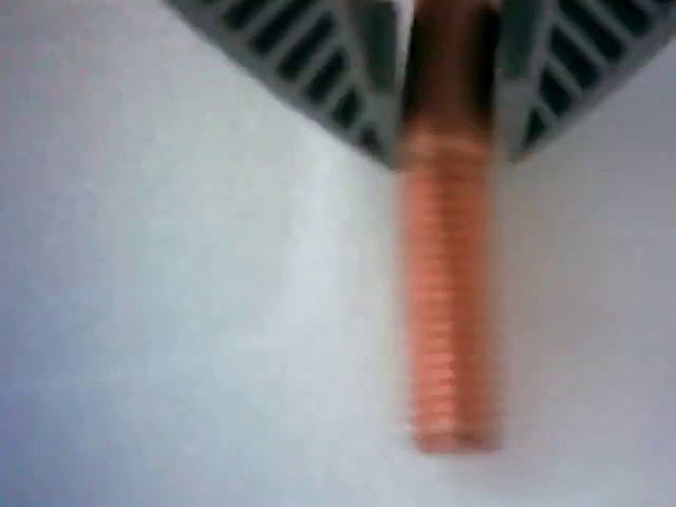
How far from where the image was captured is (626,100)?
112mm

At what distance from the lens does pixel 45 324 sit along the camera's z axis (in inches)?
5.33

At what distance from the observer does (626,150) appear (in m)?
0.116

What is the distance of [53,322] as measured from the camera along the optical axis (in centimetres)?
13.5

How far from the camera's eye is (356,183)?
12.0 centimetres

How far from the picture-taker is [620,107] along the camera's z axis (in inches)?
4.44

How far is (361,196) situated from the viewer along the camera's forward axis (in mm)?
122

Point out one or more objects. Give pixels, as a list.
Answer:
- copper-coloured threaded metal bolt (449, 318)
- white foam sheet (160, 318)

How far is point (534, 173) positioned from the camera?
0.119 meters
